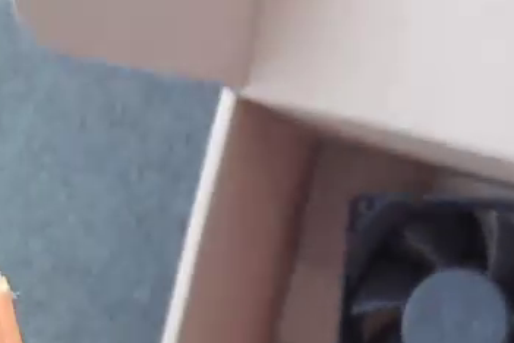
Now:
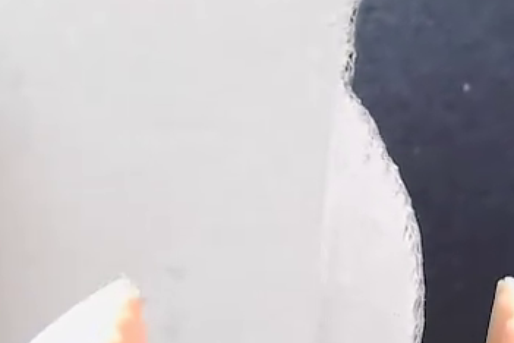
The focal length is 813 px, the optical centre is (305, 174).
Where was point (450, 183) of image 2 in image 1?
out of view
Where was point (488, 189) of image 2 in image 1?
out of view
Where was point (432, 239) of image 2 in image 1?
out of view
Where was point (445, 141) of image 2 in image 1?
out of view
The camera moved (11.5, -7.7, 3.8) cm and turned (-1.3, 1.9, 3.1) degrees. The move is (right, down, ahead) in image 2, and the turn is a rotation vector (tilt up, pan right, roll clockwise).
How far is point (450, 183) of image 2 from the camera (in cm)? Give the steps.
In image 1: out of view, so can't triangulate
Depth by eye ≈ 27.5 cm
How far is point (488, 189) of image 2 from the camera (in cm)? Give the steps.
In image 1: out of view, so can't triangulate
Depth by eye ≈ 27.0 cm
